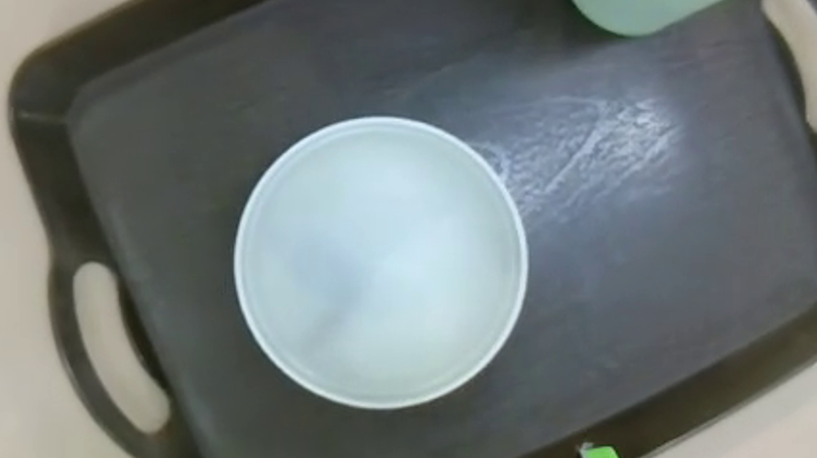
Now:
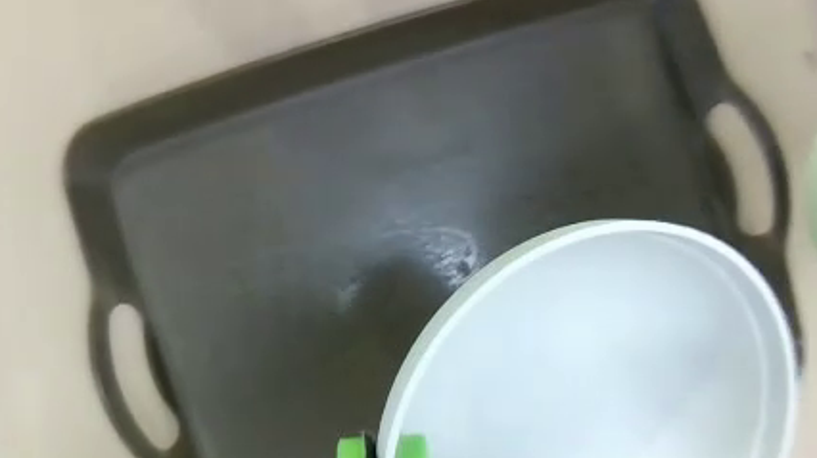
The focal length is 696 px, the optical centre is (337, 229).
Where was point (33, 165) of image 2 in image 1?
out of view
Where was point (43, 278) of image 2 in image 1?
out of view
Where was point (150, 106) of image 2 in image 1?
[102, 25]
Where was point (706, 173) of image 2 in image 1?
[770, 63]
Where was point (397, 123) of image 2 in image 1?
[402, 18]
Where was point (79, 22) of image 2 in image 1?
out of view
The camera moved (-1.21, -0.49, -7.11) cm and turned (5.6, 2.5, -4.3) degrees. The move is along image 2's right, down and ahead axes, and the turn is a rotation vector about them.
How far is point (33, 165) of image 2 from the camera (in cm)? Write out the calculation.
Match in image 1: out of view, so can't triangulate
Depth by eye ≈ 37.6 cm
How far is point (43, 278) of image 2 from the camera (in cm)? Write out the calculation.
Match in image 1: out of view, so can't triangulate
Depth by eye ≈ 37.3 cm
